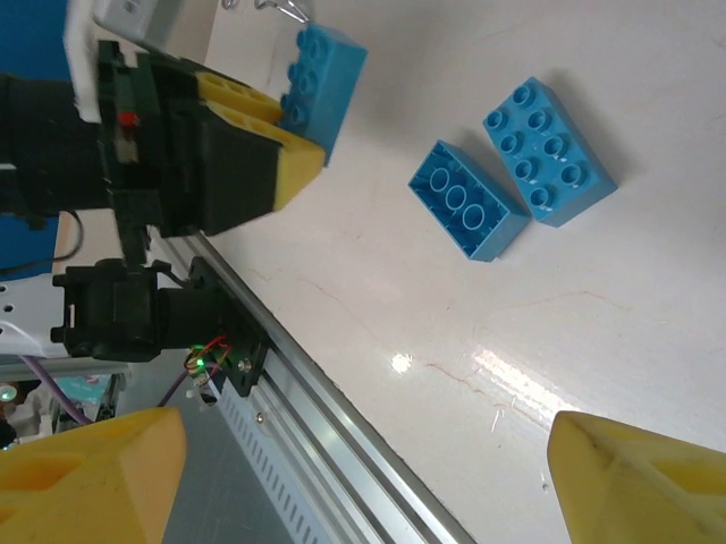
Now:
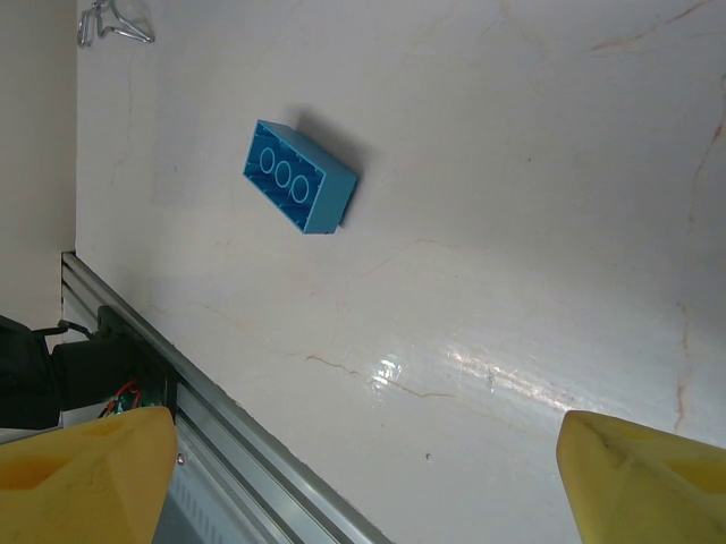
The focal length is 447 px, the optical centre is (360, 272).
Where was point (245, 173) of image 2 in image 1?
[411, 185]
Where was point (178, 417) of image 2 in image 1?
[262, 379]
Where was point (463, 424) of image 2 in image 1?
hidden
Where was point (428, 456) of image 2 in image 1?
[545, 486]
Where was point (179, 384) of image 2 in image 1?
[270, 350]
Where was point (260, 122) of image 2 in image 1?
[440, 143]
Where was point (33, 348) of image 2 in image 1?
[145, 287]
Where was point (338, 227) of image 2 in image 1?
[496, 258]
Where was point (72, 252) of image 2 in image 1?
hidden
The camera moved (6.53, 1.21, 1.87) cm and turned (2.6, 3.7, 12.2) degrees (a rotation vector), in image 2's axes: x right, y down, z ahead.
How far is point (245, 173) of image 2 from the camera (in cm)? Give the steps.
Match in image 1: (411, 185)
Lens distortion: small
Corrected for the turn = (411, 185) rotated by (-2.6, -3.7, -12.2) degrees = (365, 200)
Shift in x = 365 − 245 = 120 px
Pixels from centre = 365 − 360 = 5 px
Depth = (focal length × move right − pixels from centre × move ahead) / shift = (447 × 6.53 − 5 × 1.87) / 120 = (2918.91 − 9.35) / 120 = 2909.56 / 120 = 24.2 cm
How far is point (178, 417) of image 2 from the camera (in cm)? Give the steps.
Match in image 1: (262, 379)
Lens distortion: small
Corrected for the turn = (262, 379) rotated by (-2.6, -3.7, -12.2) degrees = (258, 424)
Shift in x = 258 − 178 = 80 px
Pixels from centre = 258 − 360 = -102 px
Depth = (focal length × move right − pixels from centre × move ahead) / shift = (447 × 6.53 − (-102) × 1.87) / 80 = (2918.91 − (-190.74)) / 80 = 3109.65 / 80 = 38.9 cm
